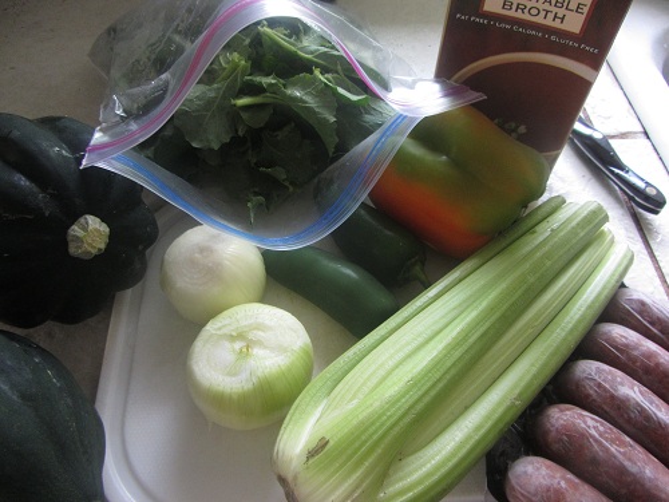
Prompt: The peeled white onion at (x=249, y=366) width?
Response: Just about 0.070 metres.

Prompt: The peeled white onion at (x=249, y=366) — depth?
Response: It's roughly 0.481 metres from the lens.

